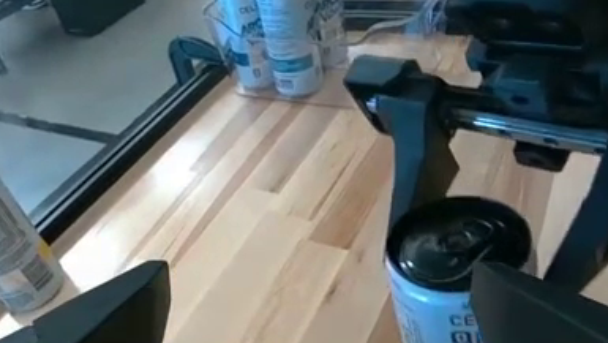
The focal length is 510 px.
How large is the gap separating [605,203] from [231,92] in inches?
20.20

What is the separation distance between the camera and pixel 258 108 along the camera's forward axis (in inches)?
23.88

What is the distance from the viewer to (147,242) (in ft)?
1.501

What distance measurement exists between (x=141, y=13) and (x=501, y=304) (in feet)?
12.497

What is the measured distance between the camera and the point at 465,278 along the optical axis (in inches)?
7.13

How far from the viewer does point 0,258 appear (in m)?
0.375

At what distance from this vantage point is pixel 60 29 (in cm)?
356.8

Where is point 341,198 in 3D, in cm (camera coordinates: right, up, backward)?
(3.3, -2.5, -46.1)

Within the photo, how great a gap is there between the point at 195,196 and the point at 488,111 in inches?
12.85

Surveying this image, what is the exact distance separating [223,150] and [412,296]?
15.33 inches

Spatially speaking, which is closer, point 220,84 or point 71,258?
point 71,258

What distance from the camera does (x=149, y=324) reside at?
9.1cm

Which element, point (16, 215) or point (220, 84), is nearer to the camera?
point (16, 215)

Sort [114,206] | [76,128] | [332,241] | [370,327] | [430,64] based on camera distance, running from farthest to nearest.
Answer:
1. [76,128]
2. [430,64]
3. [114,206]
4. [332,241]
5. [370,327]

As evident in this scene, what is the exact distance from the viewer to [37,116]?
2.663 m

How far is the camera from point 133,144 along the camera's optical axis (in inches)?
22.15

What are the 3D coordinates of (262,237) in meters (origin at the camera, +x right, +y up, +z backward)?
(-0.036, -0.057, -0.438)

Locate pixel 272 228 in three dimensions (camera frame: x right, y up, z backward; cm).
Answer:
(-2.8, -5.0, -44.4)

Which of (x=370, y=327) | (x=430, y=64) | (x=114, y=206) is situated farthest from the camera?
(x=430, y=64)

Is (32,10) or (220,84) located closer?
(220,84)

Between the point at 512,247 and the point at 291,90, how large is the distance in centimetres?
43.6

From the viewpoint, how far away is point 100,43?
10.689 ft

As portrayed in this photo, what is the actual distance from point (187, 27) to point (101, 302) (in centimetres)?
331.5
